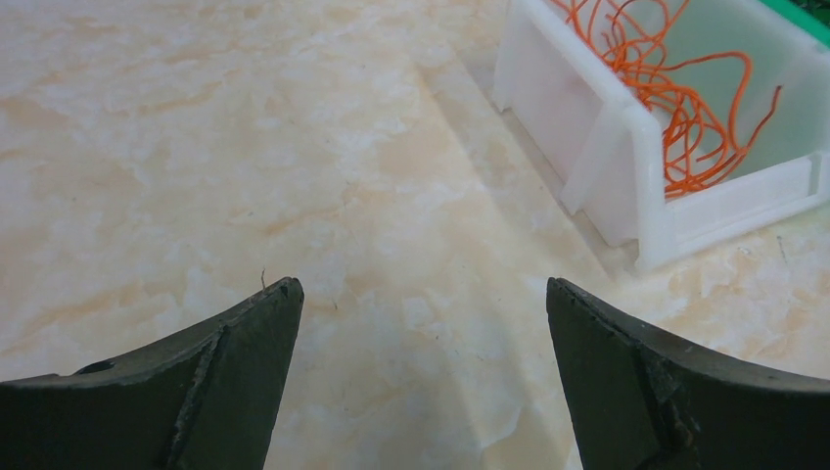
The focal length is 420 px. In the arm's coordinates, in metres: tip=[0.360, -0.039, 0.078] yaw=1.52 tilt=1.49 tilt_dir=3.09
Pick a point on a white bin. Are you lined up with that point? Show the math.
White bin: pixel (595, 131)
Where the gripper would land if lowered straight down: (425, 351)
Offset right in the image ≈ 0.080 m
Offset up in the image ≈ 0.082 m
Image right, in the arm's axes = (cos(yaw), sin(yaw)) = (cos(1.52), sin(1.52)) = (0.051, 0.999)
Image up, in the arm's axes = (-sin(yaw), cos(yaw)) = (-0.999, 0.051)
Move = offset right * image right + offset up * image up = 0.080 * (0.051, 0.999) + 0.082 * (-0.999, 0.051) = (-0.078, 0.084) m
New position = tip + move = (0.360, -0.039) + (-0.078, 0.084) = (0.282, 0.045) m
Length of the move = sqrt((-0.078)^2 + 0.084^2) = 0.115 m
Lined up (within 0.02 m)? 0.115 >= 0.02, so no
